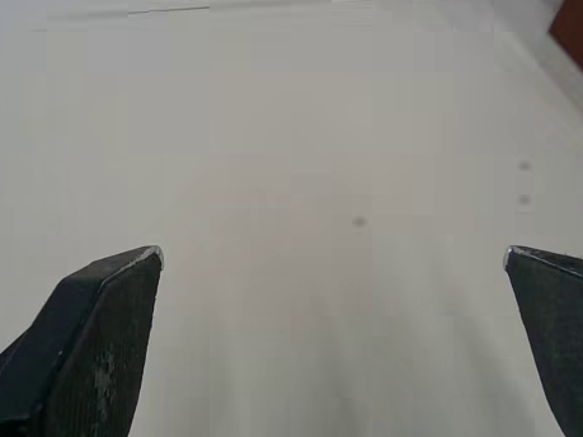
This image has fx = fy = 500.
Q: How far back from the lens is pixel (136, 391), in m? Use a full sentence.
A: Pixel (136, 391) appears at a camera distance of 0.086 meters.
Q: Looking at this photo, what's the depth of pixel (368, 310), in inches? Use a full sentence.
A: Pixel (368, 310) has a depth from the camera of 6.4 inches.
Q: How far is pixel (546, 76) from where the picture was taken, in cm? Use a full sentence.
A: Looking through the camera, pixel (546, 76) is about 25.0 centimeters away.
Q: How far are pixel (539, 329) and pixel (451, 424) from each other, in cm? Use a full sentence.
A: distance from pixel (539, 329) to pixel (451, 424) is roughly 6.3 centimeters
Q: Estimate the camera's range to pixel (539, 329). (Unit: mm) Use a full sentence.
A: The camera sees pixel (539, 329) at a depth of 89 millimeters.
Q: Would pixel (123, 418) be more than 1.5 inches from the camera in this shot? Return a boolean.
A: true
